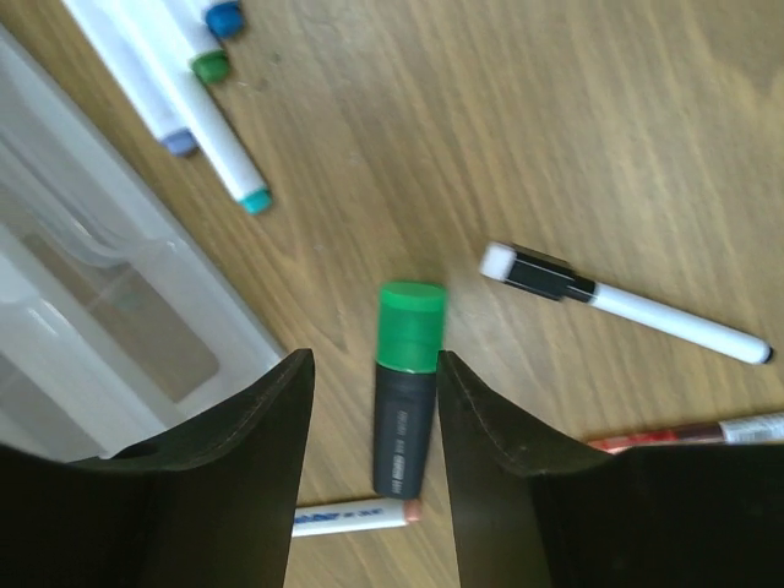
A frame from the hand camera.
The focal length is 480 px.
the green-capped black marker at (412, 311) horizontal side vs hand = right
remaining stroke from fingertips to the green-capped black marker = 3 cm
